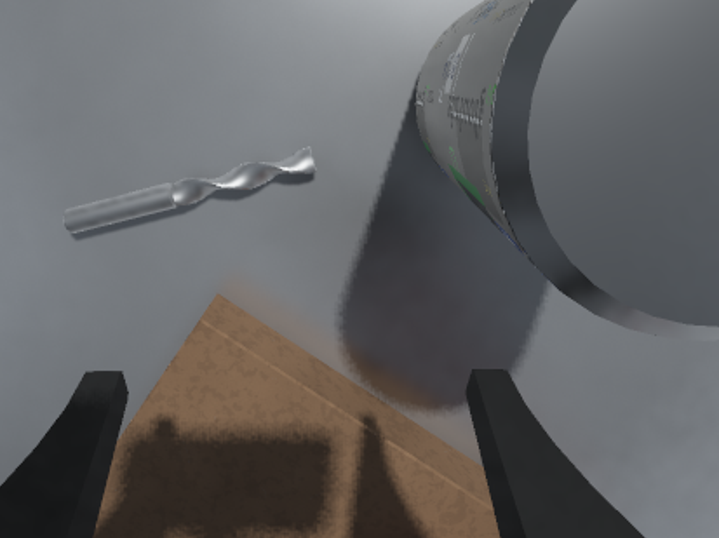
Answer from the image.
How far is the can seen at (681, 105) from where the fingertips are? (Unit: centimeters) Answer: The distance separating the can seen at (681, 105) from the fingertips is 7.4 centimetres.
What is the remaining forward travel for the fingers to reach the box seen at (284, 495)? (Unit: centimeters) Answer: Along the tool axis, the box seen at (284, 495) sits beyond the tool tip by 3.8 centimetres.
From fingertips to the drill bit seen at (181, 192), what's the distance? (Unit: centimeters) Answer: From the end effector fingertips to the drill bit seen at (181, 192) it is 11.6 centimetres.
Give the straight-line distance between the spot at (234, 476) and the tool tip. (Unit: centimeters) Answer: The spot at (234, 476) is located 12.4 centimetres from the end effector's fingertips.
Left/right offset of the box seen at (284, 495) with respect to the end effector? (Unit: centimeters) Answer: Laterally, the box seen at (284, 495) lies away from the gripper tips by 0.8 centimetres left.
